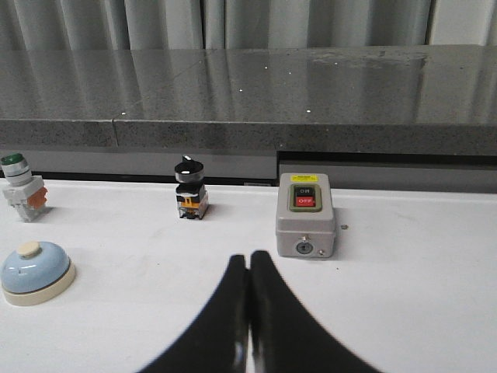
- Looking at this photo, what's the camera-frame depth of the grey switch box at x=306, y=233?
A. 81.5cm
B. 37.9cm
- B
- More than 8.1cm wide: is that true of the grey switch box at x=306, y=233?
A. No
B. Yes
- A
